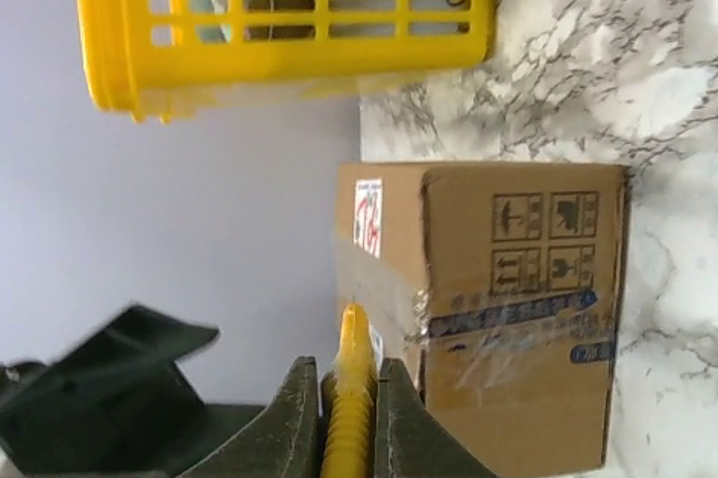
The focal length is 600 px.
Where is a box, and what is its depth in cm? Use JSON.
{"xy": [483, 269], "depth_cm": 24.7}
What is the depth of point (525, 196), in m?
0.24
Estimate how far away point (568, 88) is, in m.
0.30
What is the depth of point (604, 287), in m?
0.26
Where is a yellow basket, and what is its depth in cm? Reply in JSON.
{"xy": [252, 14], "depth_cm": 33.4}
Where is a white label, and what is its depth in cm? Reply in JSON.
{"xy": [368, 226], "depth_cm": 34.6}
